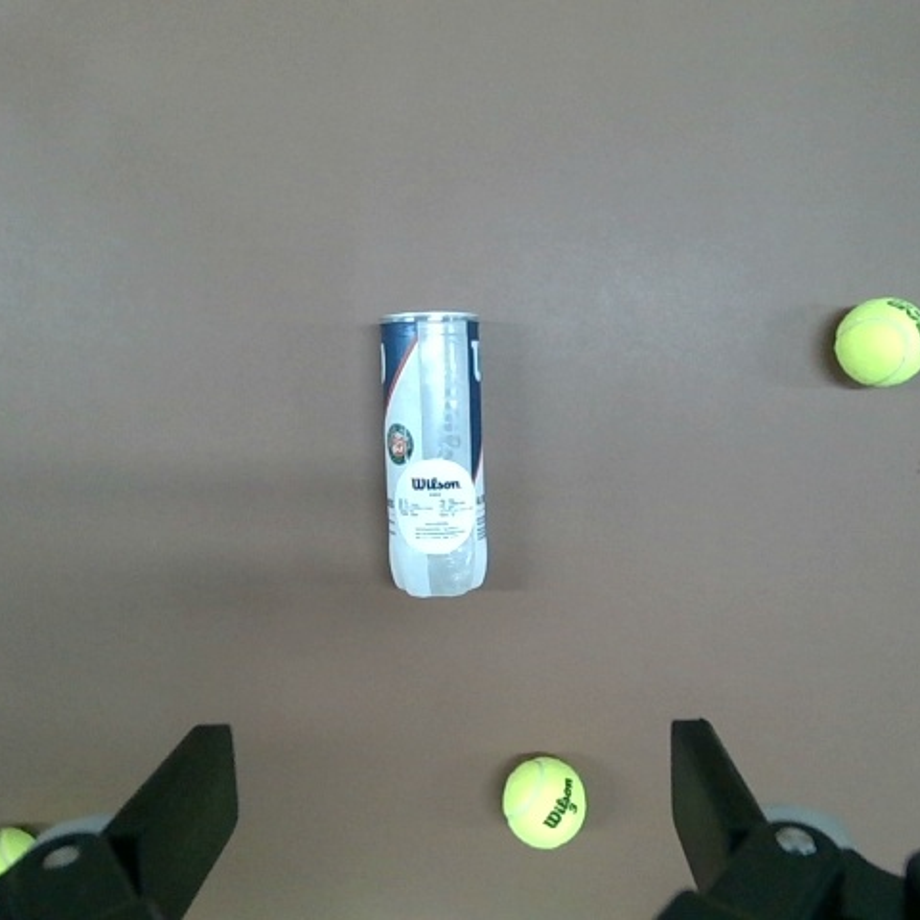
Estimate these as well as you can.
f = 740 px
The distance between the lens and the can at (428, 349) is 52.5 cm.
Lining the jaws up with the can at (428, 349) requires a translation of 3.8 cm to the left and 9.7 cm up.
